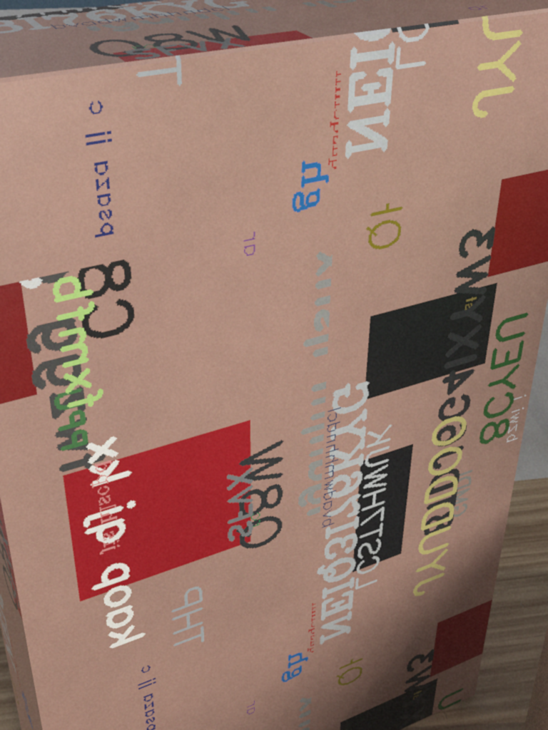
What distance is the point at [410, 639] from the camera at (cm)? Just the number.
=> 38.7
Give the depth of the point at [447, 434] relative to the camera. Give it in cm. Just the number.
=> 33.5
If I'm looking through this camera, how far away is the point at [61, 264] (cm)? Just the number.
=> 23.5
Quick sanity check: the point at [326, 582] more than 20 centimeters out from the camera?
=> yes
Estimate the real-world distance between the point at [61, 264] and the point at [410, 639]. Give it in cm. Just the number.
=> 22.7
